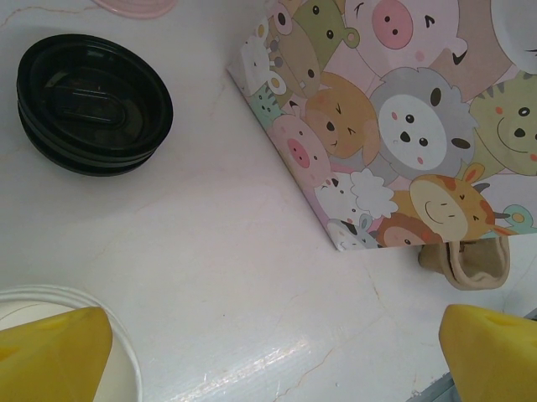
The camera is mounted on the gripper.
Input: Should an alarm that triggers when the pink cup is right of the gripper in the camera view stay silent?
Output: yes
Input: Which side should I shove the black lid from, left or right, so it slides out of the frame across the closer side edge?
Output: right
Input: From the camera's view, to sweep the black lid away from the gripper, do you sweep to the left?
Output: yes
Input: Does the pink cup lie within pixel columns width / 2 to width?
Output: no
